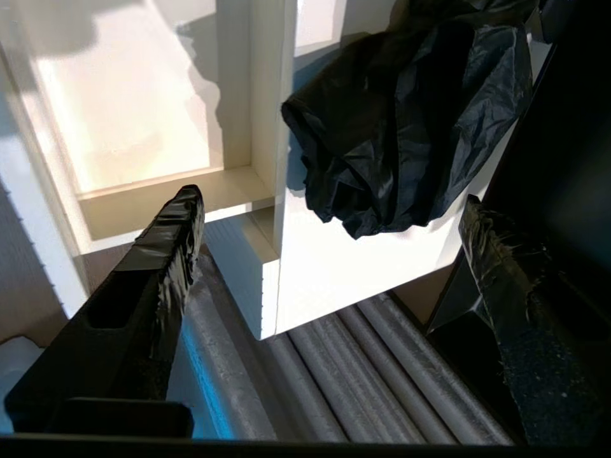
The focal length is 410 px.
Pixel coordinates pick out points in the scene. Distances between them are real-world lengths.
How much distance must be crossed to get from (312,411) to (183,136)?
0.48 m

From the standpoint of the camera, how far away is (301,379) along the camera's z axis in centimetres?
69.0

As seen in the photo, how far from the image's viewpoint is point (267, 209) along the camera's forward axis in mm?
432

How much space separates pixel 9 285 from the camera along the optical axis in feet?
2.39

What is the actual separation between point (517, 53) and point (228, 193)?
28.8 centimetres

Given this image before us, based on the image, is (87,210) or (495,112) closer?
(495,112)

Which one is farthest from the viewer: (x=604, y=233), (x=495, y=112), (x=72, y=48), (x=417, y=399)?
(x=417, y=399)

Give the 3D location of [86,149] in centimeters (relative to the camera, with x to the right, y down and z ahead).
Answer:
(-19.9, -7.2, 36.5)

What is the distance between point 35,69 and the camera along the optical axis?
306mm

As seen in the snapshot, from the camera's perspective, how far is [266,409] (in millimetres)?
659

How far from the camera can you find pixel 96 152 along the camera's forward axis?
1.220 ft

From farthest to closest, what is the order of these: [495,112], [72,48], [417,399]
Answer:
[417,399] > [72,48] > [495,112]

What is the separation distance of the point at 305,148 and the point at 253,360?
55.1cm

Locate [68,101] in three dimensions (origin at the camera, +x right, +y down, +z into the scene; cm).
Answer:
(-19.7, -10.6, 33.4)

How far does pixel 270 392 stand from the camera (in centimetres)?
68.5

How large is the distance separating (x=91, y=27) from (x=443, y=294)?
2.089ft

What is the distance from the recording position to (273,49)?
338 millimetres

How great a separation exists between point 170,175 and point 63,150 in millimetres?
102

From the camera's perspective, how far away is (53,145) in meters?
0.31

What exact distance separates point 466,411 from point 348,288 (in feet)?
1.15

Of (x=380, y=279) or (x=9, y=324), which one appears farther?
(x=9, y=324)

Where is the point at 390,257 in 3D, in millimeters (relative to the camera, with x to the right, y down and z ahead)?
(106, 36, 517)

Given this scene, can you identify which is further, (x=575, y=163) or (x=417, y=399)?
(x=417, y=399)
